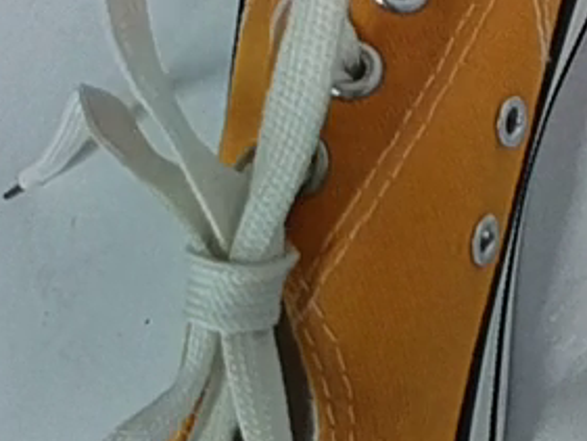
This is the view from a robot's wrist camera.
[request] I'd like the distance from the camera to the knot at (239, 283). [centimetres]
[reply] 9.3
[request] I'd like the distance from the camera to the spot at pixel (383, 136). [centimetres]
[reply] 10.6
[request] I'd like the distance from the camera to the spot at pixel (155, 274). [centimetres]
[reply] 21.0
